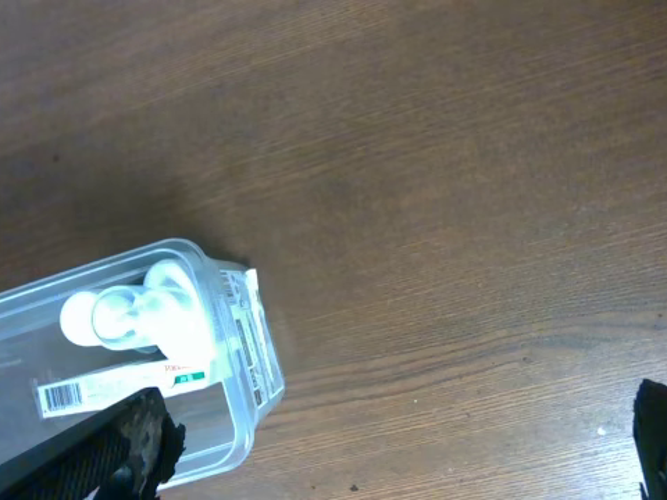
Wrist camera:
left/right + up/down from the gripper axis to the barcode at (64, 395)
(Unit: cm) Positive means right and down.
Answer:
[-21.8, 14.6]
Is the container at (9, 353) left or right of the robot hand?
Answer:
left
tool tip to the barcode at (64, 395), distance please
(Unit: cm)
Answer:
30.8
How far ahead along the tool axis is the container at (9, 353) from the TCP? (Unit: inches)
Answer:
8.9
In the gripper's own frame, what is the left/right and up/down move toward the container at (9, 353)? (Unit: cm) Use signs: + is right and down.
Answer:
[-31.3, 16.2]
